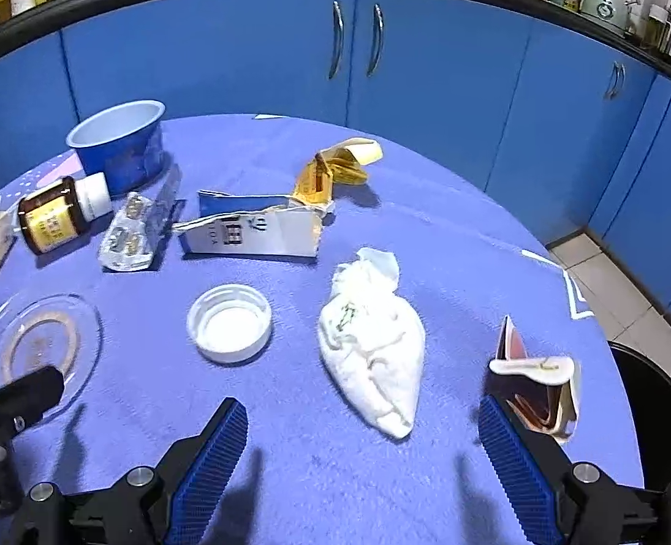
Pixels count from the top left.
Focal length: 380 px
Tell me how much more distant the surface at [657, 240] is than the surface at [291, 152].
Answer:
64.1 cm
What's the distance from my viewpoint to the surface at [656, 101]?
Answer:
80.2 cm
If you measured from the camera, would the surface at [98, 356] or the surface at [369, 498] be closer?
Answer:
the surface at [369, 498]
